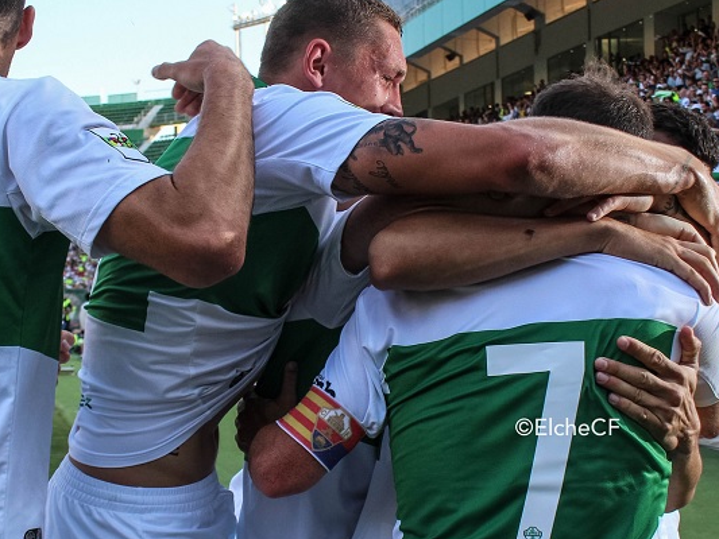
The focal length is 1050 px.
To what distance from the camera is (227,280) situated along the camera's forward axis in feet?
7.30

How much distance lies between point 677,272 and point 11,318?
4.02 ft

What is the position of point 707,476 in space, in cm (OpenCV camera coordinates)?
(301, 180, 914)

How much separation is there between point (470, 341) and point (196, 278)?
491 millimetres

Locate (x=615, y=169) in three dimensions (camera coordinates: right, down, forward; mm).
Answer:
(462, -181, 1911)

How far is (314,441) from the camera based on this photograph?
211 cm

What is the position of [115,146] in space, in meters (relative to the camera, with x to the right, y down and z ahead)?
(-0.43, -0.22, 1.82)

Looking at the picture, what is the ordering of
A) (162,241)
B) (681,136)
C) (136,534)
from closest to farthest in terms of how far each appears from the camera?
1. (162,241)
2. (136,534)
3. (681,136)

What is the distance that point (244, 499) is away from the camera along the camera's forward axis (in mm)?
2561

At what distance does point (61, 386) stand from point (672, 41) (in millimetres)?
18518

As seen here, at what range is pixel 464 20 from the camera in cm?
3456

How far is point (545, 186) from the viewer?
1.81m

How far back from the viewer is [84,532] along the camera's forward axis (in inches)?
90.5

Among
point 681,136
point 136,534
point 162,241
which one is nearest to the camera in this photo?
point 162,241

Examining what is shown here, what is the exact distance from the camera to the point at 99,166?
178cm

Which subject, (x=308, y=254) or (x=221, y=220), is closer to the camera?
(x=221, y=220)

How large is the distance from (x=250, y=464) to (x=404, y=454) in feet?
1.44

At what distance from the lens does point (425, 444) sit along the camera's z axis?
184 cm

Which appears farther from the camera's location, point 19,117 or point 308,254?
point 308,254

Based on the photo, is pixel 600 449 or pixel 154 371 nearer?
pixel 600 449

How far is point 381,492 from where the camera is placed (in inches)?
94.6

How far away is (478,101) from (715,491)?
33.2 meters

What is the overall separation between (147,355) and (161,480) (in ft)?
0.94
